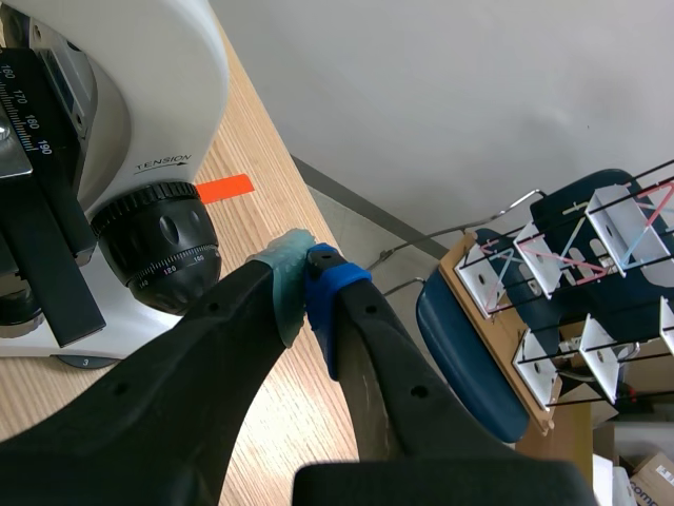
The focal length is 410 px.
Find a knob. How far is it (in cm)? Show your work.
Position in the image: (157, 247)
Opposite edges: (113, 271), (214, 228)
Size in pixels = sqrt((214 - 113)^2 + (271 - 228)^2) = 110 px
Actual size: about 5.2 cm
Distance = focal length * actual size / size in pixels = 410 * 5.2 / 110 = 19.4 cm
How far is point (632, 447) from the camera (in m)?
1.49
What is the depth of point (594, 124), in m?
1.09
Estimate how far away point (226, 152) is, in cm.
41.1
